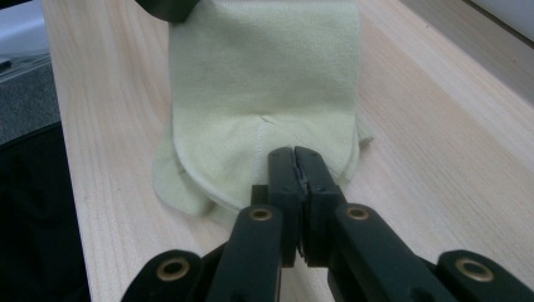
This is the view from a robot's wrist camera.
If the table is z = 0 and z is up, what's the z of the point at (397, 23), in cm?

around 0.0 cm

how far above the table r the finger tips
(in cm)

around 1.7 cm

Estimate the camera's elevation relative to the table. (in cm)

around 12.2 cm

